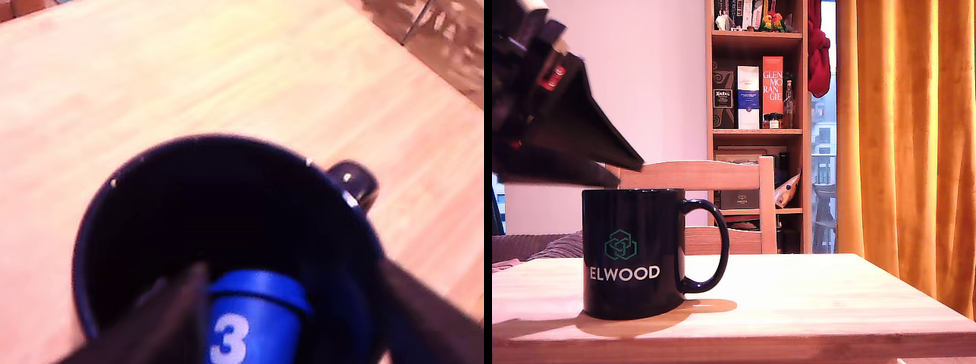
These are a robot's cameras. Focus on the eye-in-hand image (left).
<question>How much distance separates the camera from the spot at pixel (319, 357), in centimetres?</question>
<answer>Close to 17.4 cm.</answer>
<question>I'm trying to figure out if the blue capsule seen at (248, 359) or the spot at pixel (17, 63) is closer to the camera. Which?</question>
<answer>The blue capsule seen at (248, 359), by the look of it.</answer>
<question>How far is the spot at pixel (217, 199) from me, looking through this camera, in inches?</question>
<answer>That's 7.2 in.</answer>
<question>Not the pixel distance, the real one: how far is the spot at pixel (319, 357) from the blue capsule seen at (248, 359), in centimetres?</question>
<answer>Approximately 2.7 cm.</answer>
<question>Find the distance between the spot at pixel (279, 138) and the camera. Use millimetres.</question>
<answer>The depth is 300 mm.</answer>
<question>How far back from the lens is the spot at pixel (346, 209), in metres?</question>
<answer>It's about 0.165 m away.</answer>
